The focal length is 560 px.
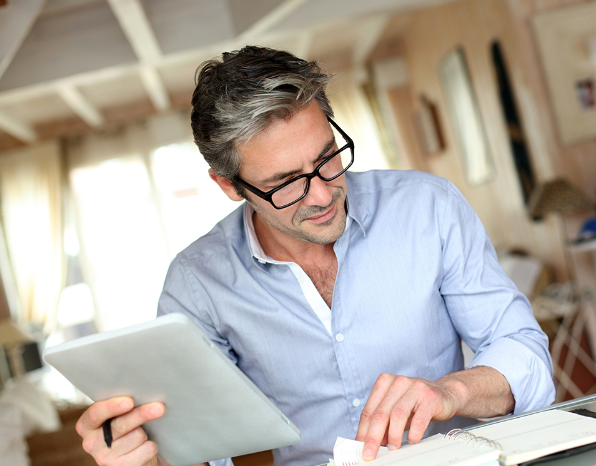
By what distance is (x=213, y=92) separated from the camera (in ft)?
3.80

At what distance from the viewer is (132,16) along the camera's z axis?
10.4ft

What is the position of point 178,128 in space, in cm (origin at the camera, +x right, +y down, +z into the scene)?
(-143, -126, 680)

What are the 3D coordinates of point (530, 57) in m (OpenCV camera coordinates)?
(1.44, -1.09, 3.50)

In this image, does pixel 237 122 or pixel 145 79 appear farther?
pixel 145 79

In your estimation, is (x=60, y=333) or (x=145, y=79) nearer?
(x=145, y=79)

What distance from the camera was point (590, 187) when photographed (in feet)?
11.6

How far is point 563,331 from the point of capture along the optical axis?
326cm

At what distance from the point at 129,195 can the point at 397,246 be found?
5.94m

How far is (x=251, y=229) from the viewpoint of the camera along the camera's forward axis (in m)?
1.34

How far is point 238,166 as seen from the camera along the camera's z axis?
1.23 metres

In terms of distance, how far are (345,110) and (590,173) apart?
3736 mm

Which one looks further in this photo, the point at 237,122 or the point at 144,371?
the point at 237,122

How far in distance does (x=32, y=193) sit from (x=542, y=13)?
5.64 meters

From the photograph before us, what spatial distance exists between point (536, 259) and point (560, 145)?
82 centimetres

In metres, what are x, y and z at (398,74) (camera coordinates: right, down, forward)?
(1.17, -1.86, 6.60)

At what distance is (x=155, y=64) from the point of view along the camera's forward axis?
404 centimetres

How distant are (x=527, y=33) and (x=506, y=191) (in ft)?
3.76

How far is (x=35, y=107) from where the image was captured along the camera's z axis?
18.8 feet

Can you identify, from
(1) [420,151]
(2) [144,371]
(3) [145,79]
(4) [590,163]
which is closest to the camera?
(2) [144,371]

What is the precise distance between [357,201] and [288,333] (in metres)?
0.34

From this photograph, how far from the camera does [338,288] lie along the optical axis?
119 cm

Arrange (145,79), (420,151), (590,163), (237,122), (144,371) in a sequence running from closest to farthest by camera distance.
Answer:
(144,371), (237,122), (590,163), (145,79), (420,151)
